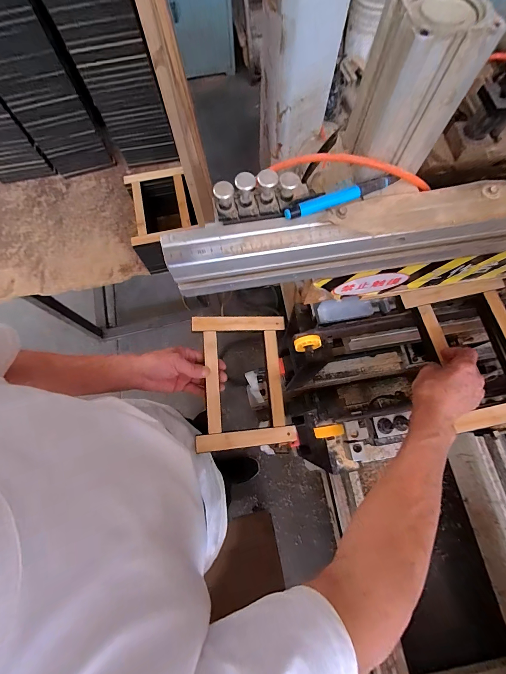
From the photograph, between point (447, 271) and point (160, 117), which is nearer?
point (447, 271)

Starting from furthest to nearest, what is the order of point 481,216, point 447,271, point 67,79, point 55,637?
point 67,79, point 447,271, point 481,216, point 55,637

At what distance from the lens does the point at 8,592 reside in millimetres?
141

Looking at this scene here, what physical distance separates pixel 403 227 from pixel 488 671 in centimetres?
187.2

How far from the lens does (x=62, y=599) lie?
15.5 cm

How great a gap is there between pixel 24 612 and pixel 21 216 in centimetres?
130.4

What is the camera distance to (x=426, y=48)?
0.656 feet

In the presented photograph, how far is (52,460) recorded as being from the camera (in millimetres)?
215

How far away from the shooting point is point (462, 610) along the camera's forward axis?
1.334 meters

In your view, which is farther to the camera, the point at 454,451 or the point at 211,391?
the point at 454,451

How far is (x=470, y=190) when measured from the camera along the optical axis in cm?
30.2

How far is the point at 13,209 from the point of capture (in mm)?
1075

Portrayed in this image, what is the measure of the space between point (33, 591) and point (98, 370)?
35.0cm

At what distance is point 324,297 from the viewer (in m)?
0.431

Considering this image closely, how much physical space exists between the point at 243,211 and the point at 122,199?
3.332 feet

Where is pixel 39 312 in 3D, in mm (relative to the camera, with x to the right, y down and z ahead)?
(-1154, -133, 1581)

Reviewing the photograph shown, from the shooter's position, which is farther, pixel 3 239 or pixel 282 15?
pixel 3 239

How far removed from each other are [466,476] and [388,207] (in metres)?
1.410

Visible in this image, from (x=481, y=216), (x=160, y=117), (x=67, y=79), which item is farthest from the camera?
(x=160, y=117)

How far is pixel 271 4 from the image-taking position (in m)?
0.620

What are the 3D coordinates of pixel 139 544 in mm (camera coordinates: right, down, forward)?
(-87, 159, 224)

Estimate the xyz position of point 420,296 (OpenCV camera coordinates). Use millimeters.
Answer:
(292, -70, 509)

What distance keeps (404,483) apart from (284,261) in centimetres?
28.7
